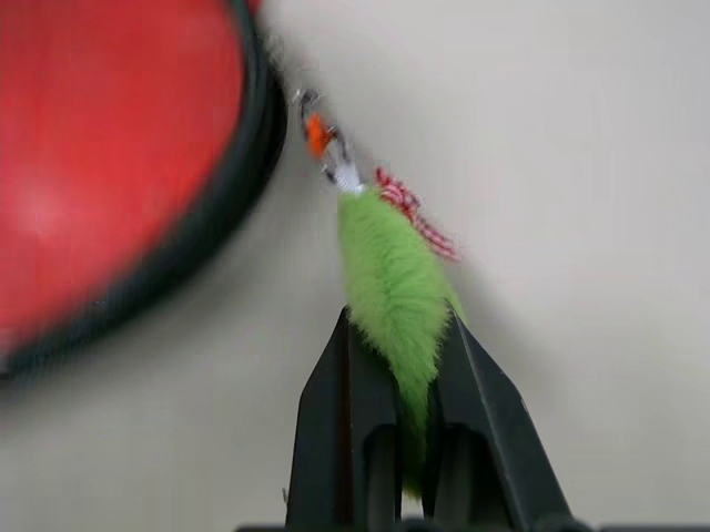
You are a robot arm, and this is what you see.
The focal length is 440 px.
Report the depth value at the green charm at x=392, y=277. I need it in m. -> 0.072
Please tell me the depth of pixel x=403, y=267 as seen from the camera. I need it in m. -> 0.073
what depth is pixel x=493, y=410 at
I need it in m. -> 0.061
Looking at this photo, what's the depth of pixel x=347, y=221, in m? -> 0.085
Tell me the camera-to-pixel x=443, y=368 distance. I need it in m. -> 0.065
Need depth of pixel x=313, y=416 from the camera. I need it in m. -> 0.062
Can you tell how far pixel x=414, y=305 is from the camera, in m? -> 0.069
